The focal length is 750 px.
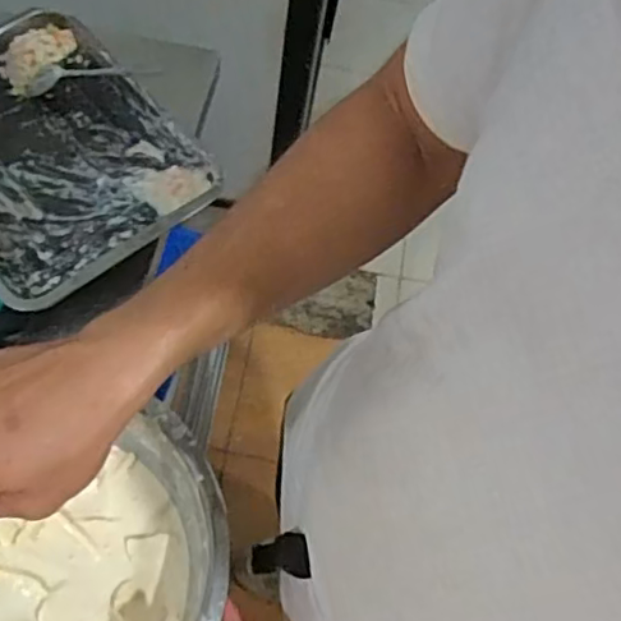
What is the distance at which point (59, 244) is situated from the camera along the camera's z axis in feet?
2.372

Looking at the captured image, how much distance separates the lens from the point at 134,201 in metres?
0.755

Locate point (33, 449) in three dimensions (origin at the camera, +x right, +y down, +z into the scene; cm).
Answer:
(-13.5, 6.7, 35.4)

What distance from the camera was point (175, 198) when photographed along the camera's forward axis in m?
0.758

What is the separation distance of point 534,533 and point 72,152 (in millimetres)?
664

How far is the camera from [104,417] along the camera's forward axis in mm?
363

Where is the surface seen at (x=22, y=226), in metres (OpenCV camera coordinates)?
(-0.291, -0.085, 0.728)

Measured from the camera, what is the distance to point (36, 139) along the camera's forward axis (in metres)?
0.779

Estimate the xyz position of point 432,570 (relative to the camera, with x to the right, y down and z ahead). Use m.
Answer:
(0.047, 0.104, 0.310)

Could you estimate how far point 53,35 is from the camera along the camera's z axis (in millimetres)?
813

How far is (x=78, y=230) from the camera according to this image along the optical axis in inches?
28.77

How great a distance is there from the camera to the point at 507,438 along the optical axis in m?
0.264

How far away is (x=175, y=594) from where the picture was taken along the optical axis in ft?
1.889
